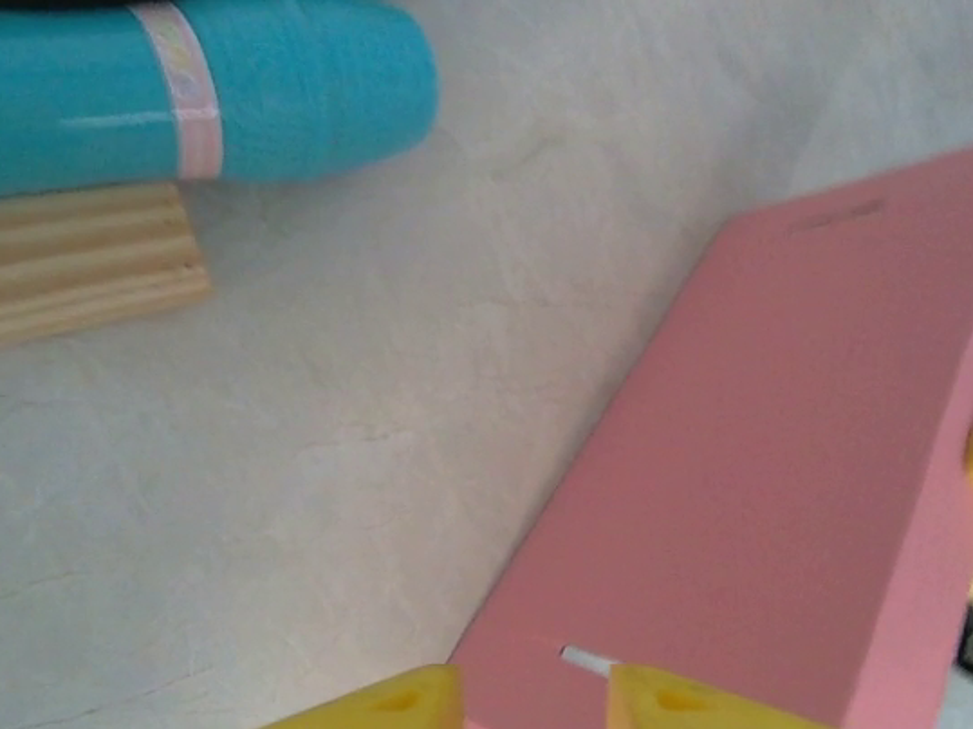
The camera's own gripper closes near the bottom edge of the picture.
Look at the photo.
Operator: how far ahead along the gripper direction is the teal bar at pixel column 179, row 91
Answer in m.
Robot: around 0.099 m
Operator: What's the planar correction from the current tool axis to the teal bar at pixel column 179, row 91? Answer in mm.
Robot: left by 75 mm; up by 73 mm
